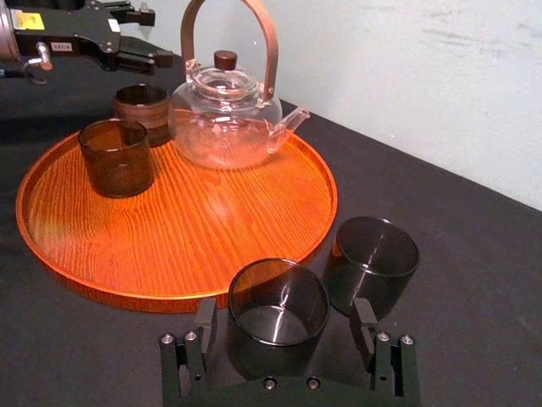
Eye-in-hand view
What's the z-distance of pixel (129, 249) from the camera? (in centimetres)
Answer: 29.7
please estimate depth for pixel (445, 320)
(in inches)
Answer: 11.0
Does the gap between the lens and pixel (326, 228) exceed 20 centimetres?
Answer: Yes.
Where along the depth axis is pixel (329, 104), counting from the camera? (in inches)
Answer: 22.0
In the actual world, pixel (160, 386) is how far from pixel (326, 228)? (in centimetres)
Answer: 19.4
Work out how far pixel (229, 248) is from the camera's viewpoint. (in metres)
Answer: 0.309
